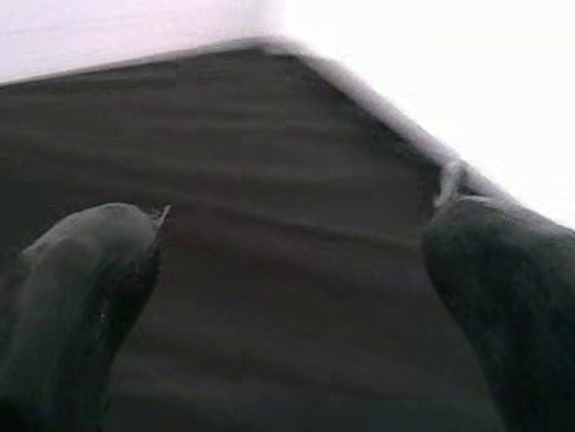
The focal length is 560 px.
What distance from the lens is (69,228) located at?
7.9 cm

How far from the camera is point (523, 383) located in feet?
0.246

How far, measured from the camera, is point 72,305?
6.6 cm

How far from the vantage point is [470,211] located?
91mm

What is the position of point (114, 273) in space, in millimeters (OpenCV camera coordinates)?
(-24, 8, 77)

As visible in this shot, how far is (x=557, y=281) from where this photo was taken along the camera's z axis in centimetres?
7.1

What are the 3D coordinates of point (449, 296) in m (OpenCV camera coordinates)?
(0.026, 0.013, 0.094)

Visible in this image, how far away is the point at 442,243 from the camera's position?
0.311 feet

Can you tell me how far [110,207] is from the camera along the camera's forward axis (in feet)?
0.295

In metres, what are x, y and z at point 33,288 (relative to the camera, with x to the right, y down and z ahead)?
(-0.030, 0.009, 0.065)

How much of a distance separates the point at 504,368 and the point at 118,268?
0.055 m

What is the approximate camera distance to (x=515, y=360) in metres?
0.076

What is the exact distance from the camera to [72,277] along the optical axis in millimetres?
69
